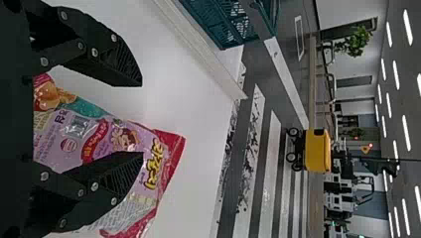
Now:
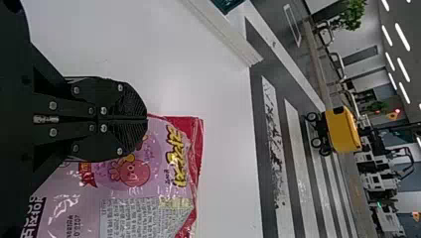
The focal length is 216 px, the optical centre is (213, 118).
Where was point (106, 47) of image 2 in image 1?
[97, 97]
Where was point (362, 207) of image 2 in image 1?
[318, 223]
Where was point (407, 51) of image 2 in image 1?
[396, 89]
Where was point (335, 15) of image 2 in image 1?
[341, 37]
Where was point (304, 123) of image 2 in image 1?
[284, 136]
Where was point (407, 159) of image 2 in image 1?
[369, 187]
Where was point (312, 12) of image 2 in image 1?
[321, 28]
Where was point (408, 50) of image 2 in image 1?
[397, 88]
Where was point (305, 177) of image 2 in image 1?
[272, 188]
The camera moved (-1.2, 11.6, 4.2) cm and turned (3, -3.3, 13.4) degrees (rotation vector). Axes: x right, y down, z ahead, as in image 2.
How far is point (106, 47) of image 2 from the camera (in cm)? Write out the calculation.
Same point in image 1: (97, 97)
Lens distortion: small
Without the rotation = (97, 97) rotated by (-3, 3.3, -13.4) degrees = (112, 134)
Disparity in y = 134 - 47 = 87 px
Pixels from centre = 134 - 118 = 16 px
Depth = (focal length * move down - pixels from centre * move ahead) / disparity = (216 * 11.6 - 16 * 4.2) / 87 = (2505.6 - 67.2) / 87 = 2438.4 / 87 = 28.0 cm
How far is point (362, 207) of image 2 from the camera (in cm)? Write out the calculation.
Same point in image 1: (318, 223)
Lens distortion: small
Without the rotation = (318, 223) rotated by (-3, 3.3, -13.4) degrees = (361, 210)
Disparity in y = 210 - 207 = 3 px, too small to triangulate
Estimated depth: about 590.9 cm
